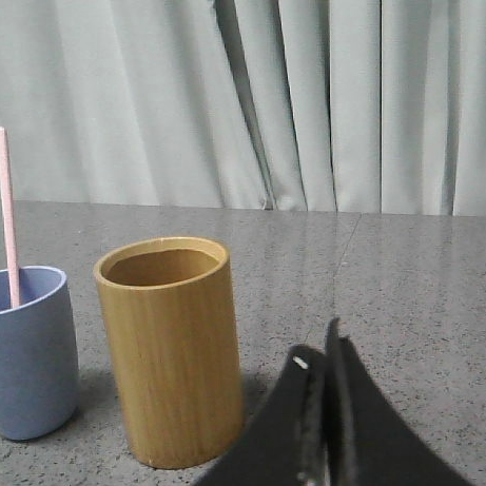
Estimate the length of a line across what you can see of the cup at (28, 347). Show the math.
Real span ≈ 12.2 cm
Endpoints: (28, 266), (28, 439)
Span in pixels = 439 − 266 = 173 px
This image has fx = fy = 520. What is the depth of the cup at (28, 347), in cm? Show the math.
Depth = focal length × real span ÷ span in pixels = 520 × 12.2 ÷ 173 = 36.7 cm
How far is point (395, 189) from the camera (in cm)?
79.8
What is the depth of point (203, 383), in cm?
32.1
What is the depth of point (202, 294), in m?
0.30
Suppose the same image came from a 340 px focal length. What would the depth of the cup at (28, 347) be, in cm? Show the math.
Depth = focal length × real span ÷ span in pixels = 340 × 12.2 ÷ 173 = 24.0 cm
